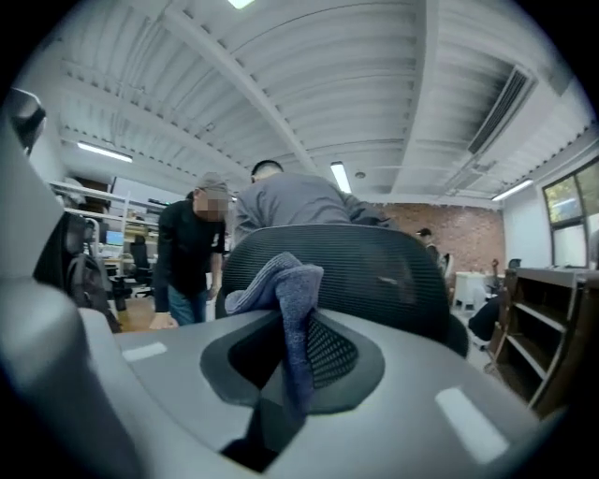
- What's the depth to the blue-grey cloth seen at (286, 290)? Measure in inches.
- 3.4 in
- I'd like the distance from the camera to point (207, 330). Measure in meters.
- 0.056 m
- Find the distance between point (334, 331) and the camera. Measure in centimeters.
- 6.6 cm
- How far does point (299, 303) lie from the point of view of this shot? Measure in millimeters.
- 86 mm
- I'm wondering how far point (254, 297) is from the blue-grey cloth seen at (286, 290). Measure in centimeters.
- 2.4 cm
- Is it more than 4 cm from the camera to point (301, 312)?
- yes
